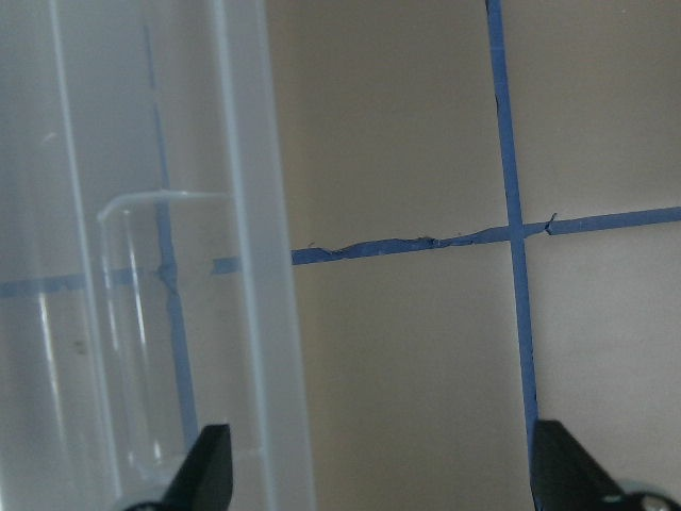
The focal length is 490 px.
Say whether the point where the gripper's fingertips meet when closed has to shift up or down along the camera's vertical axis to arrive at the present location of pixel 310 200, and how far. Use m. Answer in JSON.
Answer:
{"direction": "up", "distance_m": 0.095}

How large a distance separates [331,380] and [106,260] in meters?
0.169

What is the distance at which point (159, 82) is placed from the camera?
1.040 ft

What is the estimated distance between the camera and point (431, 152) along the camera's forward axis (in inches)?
13.18

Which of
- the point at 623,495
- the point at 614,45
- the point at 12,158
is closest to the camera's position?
the point at 623,495

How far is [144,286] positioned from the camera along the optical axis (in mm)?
323

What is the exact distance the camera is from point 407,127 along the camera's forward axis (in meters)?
0.332

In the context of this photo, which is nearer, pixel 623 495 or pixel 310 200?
pixel 623 495

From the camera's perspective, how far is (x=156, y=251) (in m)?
0.323

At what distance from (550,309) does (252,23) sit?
0.921 feet

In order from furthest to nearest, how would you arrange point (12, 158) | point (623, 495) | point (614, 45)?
point (614, 45) > point (12, 158) > point (623, 495)

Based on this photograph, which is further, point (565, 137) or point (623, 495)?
point (565, 137)

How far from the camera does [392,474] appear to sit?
0.345m

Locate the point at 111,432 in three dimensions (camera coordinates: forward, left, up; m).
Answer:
(0.327, 0.157, -0.120)

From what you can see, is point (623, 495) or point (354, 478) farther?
point (354, 478)

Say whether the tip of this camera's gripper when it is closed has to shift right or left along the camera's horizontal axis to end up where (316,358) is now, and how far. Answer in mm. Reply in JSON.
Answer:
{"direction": "left", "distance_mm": 32}

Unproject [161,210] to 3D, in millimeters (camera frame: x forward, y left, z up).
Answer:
(322, 121, 27)

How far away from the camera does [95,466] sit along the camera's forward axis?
0.327 meters

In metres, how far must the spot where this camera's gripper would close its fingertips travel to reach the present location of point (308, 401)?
0.186

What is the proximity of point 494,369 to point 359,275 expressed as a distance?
0.118 metres

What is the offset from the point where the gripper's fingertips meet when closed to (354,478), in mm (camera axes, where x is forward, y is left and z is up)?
(183, 5, -98)

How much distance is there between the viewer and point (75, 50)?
1.022 ft

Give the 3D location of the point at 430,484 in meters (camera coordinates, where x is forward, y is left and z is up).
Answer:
(0.348, -0.059, -0.165)

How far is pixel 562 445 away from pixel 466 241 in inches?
8.73

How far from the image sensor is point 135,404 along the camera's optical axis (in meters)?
0.327

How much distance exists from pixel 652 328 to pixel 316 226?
0.254m
